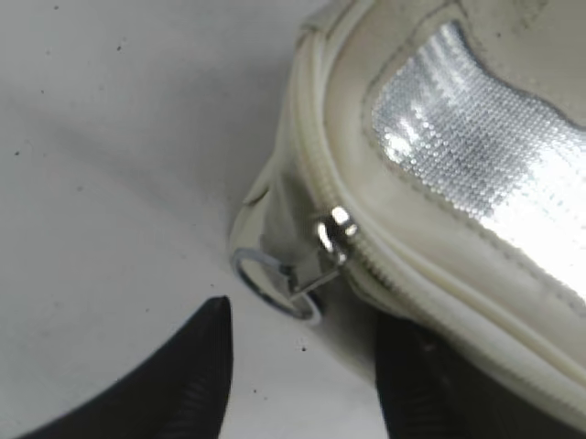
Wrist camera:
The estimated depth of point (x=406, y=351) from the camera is 9.2 cm.
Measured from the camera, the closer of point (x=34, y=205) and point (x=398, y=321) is point (x=398, y=321).
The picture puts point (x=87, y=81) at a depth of 23.2 cm.
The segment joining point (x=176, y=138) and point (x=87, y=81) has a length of 5.3 cm.
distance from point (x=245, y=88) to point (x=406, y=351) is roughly 19.1 cm
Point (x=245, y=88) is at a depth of 25.0 cm.
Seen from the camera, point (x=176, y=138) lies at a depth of 23.4 cm.
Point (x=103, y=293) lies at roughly 20.6 cm from the camera.
